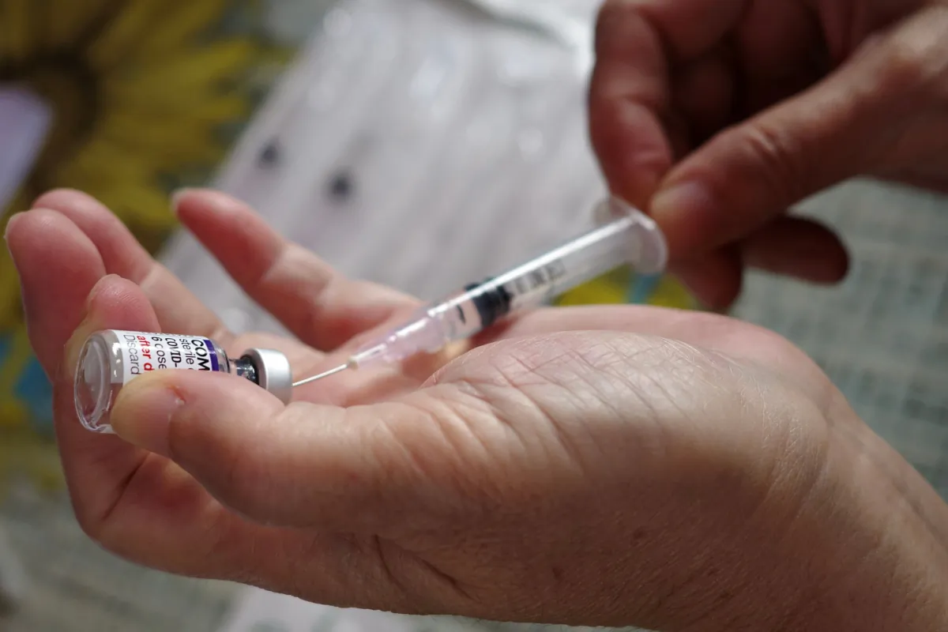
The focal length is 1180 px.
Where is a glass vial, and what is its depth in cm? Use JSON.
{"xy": [161, 355], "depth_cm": 18.8}
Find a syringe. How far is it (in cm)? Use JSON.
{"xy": [521, 288], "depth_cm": 26.2}
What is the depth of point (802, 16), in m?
0.320
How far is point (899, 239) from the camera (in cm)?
35.1
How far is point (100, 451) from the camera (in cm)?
20.8
